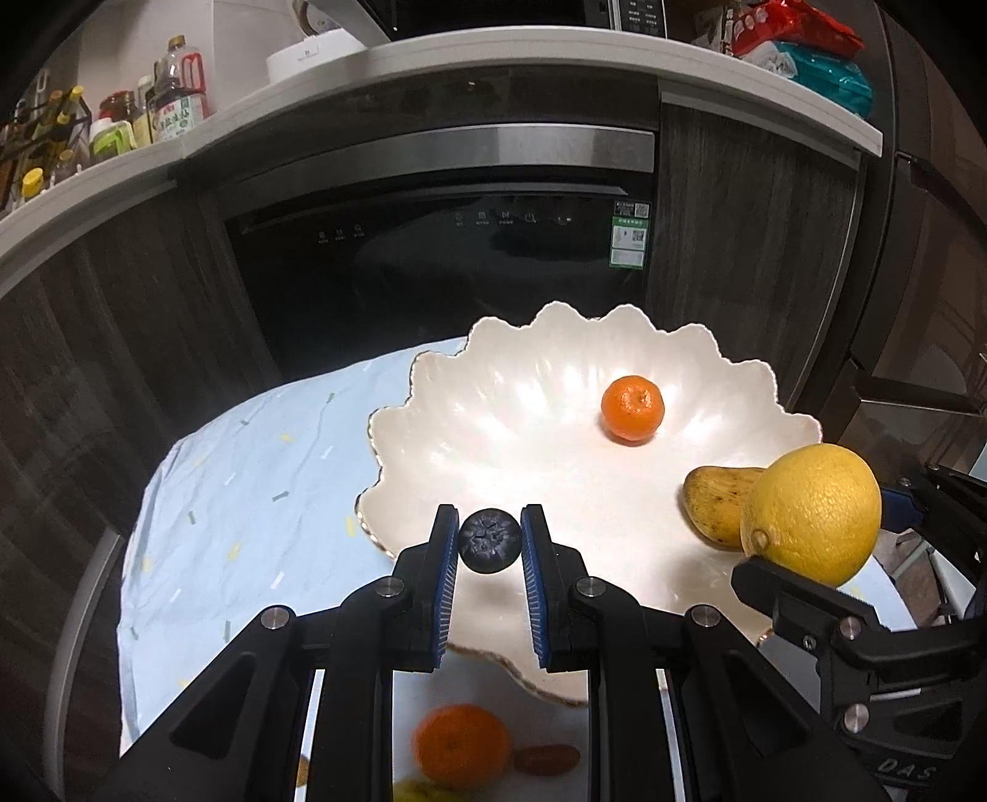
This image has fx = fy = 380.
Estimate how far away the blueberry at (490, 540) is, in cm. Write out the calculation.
Physical size ≈ 2.1 cm
Endpoints: (490, 508), (490, 574)
Size in the image = 574 - 508 = 66 px
Distance = focal length × physical size / size in the image = 380 × 2.1 / 66 = 12.1 cm
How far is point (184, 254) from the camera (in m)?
0.386
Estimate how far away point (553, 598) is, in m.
0.077
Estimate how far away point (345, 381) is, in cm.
35.6
